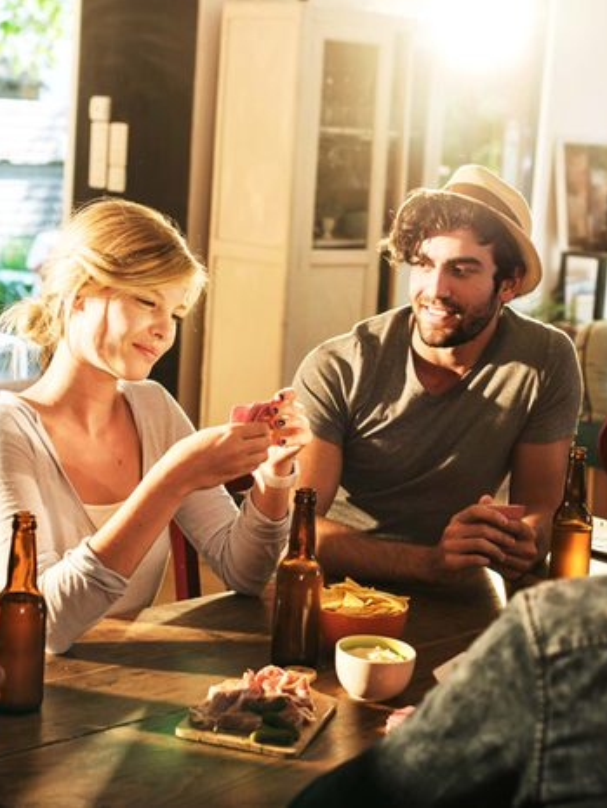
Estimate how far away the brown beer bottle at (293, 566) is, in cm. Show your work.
Opposite edges: (303, 488), (293, 667)
Actual size ≈ 24.0 cm
Apparent size = sqrt((303 - 293)^2 + (667 - 488)^2) = 179 px
Focal length ≈ 1500 px
Distance = focal length * actual size / apparent size = 1500 * 24.0 / 179 = 201.1 cm
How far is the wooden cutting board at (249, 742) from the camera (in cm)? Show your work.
Opposite edges: (175, 737), (337, 705)
Actual size ≈ 18.8 cm
Apparent size = sqrt((337 - 175)^2 + (737 - 705)^2) = 165 px
Distance = focal length * actual size / apparent size = 1500 * 18.8 / 165 = 170.9 cm
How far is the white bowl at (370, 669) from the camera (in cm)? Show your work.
Opposite edges: (334, 667), (415, 667)
Actual size ≈ 10.1 cm
Apparent size = 415 - 334 = 81 px
Distance = focal length * actual size / apparent size = 1500 * 10.1 / 81 = 187.0 cm
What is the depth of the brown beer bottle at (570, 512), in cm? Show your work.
Opposite edges: (580, 446), (567, 579)
Actual size ≈ 21.3 cm
Apparent size = sqrt((580 - 567)^2 + (579 - 446)^2) = 134 px
Distance = focal length * actual size / apparent size = 1500 * 21.3 / 134 = 238.4 cm
